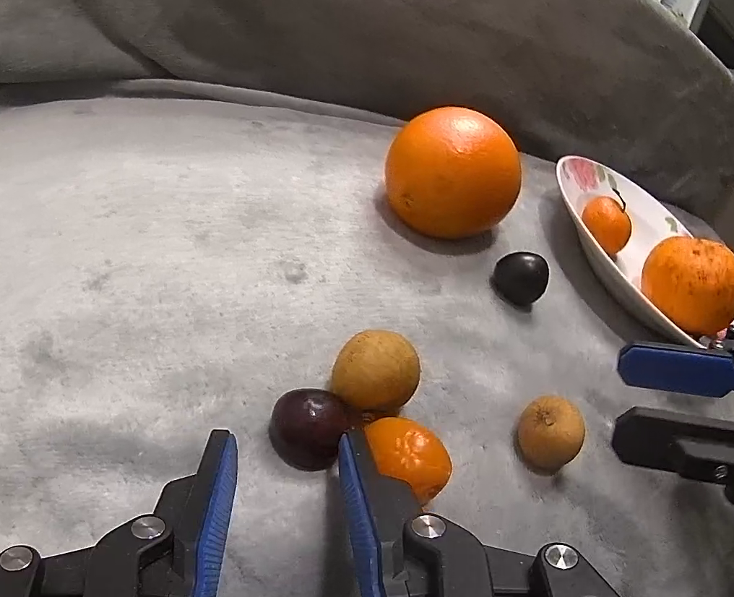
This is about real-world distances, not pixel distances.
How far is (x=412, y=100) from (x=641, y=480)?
280 millimetres

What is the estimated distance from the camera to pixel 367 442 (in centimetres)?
11.2

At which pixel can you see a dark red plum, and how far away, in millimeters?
[308, 427], 119 millimeters

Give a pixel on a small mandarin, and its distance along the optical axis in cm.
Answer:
(409,456), 11.7 cm

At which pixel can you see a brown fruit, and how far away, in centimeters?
[375,371], 13.1 centimeters

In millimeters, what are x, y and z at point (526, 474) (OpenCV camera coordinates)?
(59, 61, 144)

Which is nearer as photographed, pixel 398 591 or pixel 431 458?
pixel 398 591

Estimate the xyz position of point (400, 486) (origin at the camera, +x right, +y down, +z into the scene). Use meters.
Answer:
(0.009, 0.042, 0.094)

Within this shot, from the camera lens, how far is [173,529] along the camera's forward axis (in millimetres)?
72

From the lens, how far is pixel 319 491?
0.389ft

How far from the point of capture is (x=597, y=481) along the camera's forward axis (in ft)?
0.491

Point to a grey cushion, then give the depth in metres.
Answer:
(45,297), 0.130 metres

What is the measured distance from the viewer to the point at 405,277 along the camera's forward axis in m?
0.194

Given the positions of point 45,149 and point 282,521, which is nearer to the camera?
point 282,521

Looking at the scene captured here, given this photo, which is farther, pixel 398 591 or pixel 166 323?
pixel 166 323

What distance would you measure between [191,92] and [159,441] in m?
0.242

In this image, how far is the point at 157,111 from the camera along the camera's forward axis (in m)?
0.235

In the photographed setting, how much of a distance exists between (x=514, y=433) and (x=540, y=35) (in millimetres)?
279

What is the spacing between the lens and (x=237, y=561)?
0.097 meters

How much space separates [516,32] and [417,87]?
8.8cm

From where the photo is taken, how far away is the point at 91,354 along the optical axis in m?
0.123
